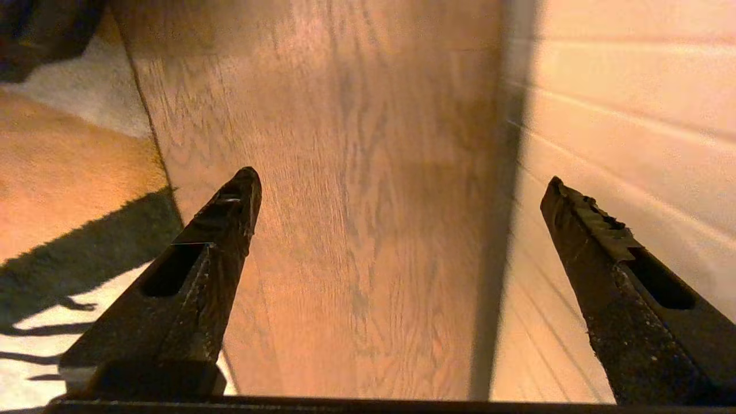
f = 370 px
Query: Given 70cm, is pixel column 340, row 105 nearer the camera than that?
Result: yes
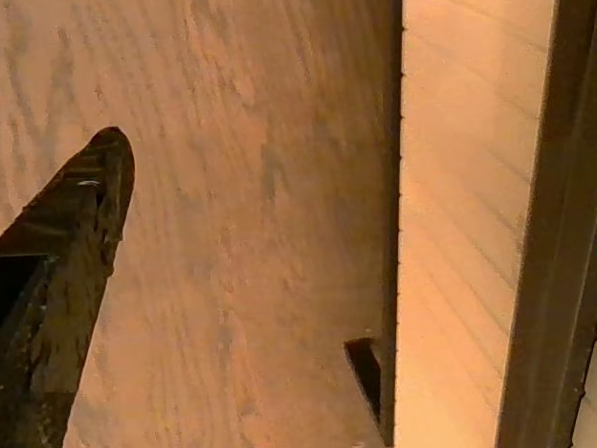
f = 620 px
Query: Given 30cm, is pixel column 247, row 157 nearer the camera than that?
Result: no
